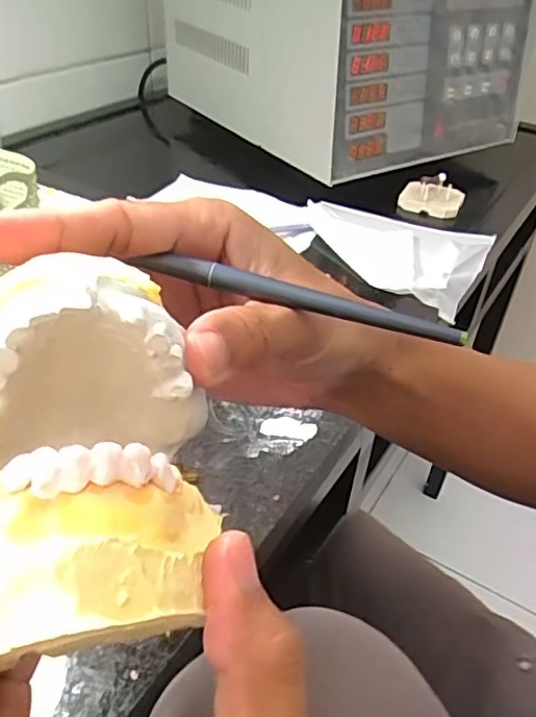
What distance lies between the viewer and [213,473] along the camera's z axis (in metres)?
0.331

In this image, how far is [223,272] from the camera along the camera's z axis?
0.654 feet

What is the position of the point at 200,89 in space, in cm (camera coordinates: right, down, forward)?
(-8.7, -34.6, 77.6)

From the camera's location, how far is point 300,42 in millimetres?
609

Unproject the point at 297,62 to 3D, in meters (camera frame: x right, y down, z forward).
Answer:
(0.030, -0.307, 0.625)

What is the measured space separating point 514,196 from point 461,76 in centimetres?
20.5

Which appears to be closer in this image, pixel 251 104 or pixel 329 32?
pixel 329 32

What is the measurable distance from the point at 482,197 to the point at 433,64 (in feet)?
0.709

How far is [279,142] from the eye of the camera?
0.689 m

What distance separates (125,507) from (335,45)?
22.35 inches

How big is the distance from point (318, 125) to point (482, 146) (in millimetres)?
260

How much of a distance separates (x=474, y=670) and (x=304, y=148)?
53.6cm

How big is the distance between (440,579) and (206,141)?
0.642 m

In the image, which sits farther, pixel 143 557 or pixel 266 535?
pixel 266 535

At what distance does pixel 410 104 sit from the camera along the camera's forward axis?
666 mm

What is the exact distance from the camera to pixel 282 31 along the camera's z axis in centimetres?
62.2

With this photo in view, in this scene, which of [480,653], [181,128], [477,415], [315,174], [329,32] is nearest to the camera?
[477,415]

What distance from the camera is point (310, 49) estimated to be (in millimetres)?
603

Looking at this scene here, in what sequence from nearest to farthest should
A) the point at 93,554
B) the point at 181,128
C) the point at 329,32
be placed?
the point at 93,554, the point at 329,32, the point at 181,128

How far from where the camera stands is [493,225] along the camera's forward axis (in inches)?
32.80

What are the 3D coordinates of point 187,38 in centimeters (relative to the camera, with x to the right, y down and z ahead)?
(-10.1, -40.5, 76.4)

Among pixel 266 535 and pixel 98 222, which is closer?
pixel 98 222

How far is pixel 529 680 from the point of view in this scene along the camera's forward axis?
48.3 cm
